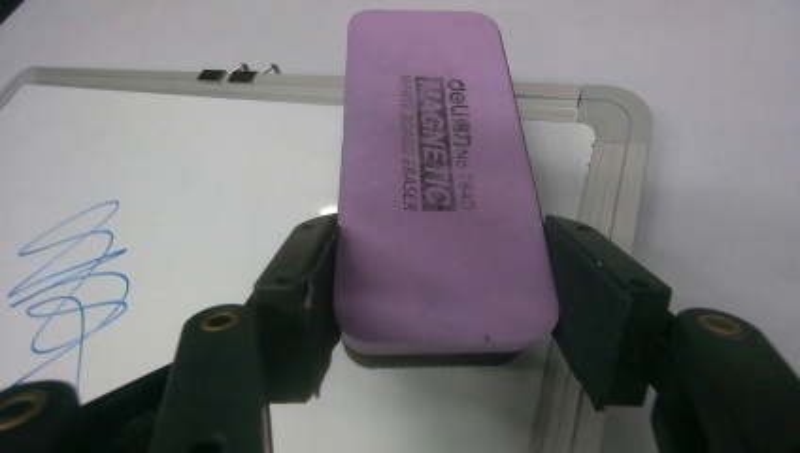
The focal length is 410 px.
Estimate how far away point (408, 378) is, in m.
0.131
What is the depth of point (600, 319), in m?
0.073
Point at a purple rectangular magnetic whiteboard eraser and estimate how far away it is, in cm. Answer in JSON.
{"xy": [446, 291], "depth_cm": 8.6}
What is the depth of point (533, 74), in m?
0.181
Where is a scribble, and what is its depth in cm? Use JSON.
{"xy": [70, 297], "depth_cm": 19.7}
